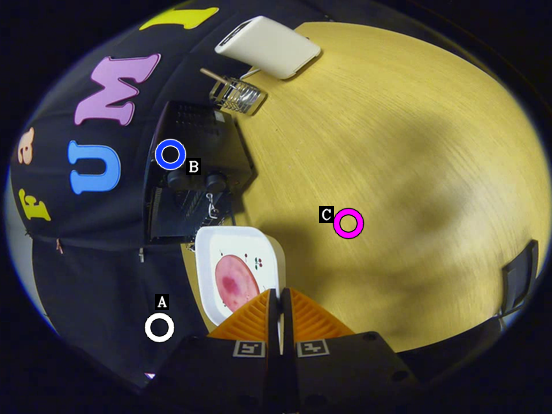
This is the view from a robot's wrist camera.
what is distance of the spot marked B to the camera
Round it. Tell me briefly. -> It's roughly 0.23 m from the lens.
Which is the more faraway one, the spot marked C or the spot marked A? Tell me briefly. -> The spot marked A, I'd say.
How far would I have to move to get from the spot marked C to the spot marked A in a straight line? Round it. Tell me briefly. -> Estimated: 1.12 m.
